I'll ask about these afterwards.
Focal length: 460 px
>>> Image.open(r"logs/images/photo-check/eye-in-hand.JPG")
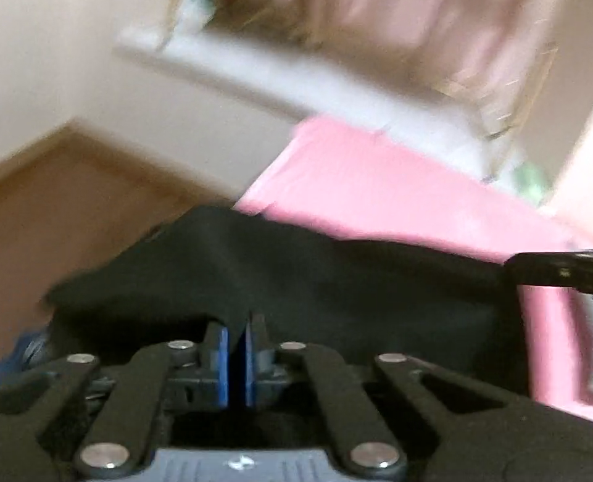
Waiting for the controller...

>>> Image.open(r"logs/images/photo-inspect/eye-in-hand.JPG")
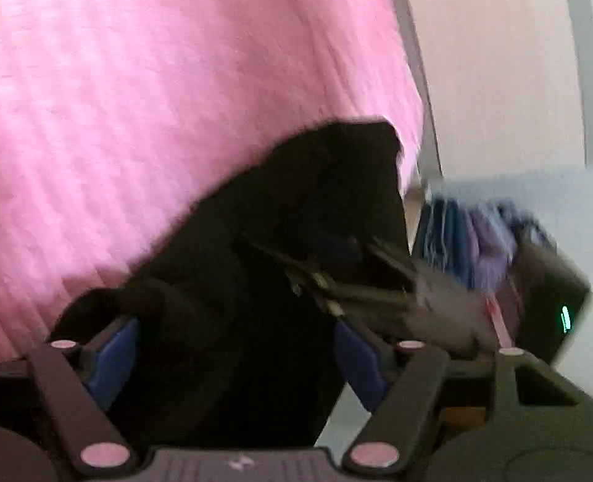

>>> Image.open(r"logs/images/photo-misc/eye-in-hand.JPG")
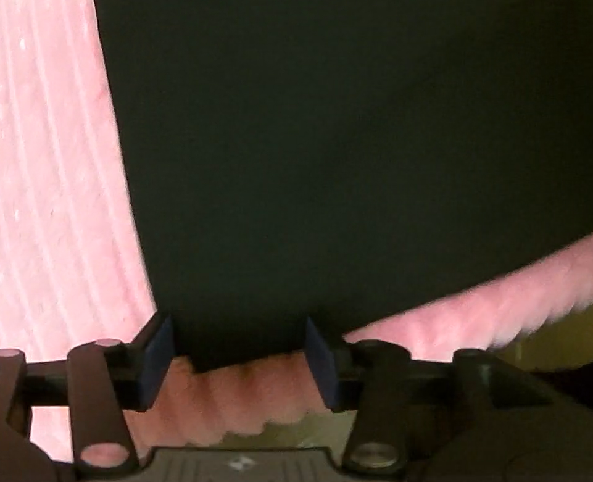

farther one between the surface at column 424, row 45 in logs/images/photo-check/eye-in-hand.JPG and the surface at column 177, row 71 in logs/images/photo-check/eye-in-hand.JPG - the surface at column 424, row 45 in logs/images/photo-check/eye-in-hand.JPG
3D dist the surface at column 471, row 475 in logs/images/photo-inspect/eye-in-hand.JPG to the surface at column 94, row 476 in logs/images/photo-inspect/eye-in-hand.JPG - 0.2 feet
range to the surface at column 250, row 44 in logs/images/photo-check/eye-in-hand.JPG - 5.1 feet
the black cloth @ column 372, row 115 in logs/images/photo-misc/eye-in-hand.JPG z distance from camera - 0.6 feet
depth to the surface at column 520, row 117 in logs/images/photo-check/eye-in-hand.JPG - 4.6 feet
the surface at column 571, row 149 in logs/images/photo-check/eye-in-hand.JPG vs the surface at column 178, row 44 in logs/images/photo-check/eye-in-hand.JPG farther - the surface at column 178, row 44 in logs/images/photo-check/eye-in-hand.JPG
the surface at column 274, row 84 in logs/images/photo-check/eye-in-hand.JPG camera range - 4.4 feet
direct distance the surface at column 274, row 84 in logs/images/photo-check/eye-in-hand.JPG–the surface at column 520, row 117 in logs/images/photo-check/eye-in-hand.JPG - 2.7 feet
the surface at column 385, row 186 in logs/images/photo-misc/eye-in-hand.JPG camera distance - 0.6 feet
